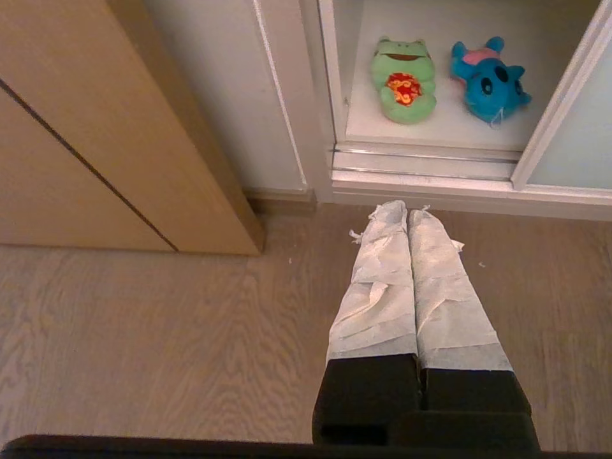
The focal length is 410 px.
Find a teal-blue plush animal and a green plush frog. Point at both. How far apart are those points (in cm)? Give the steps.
Teal-blue plush animal: at (498, 96), depth ~ 73.6 cm
Green plush frog: at (401, 62), depth ~ 77.1 cm
Offset in the image plane ~ 18.5 cm
Depth offset = 77.1 - 73.6 = 3.5 cm
Distance = sqrt(offset in the image plane**2 + depth offset**2) = sqrt(18.5**2 + 3.5**2) = 18.8 cm
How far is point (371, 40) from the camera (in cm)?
90.5
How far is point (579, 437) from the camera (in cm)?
63.2
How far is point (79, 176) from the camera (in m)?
0.532
